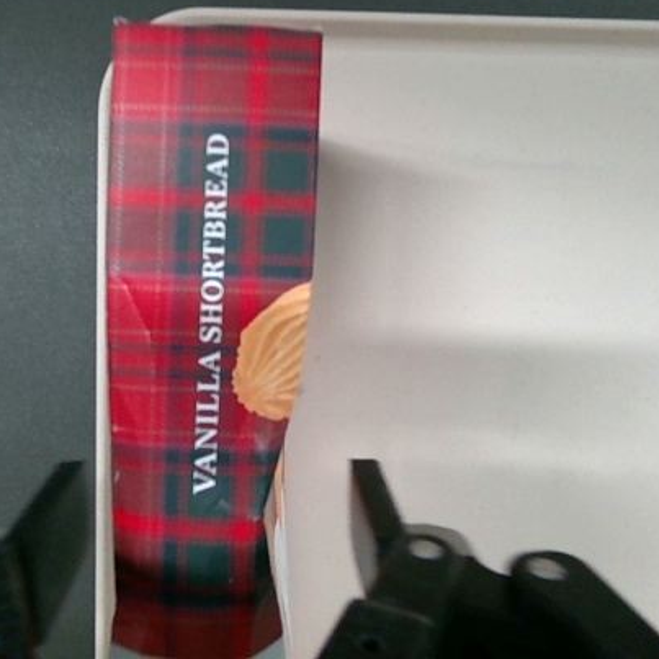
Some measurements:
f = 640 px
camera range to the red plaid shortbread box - 12 centimeters
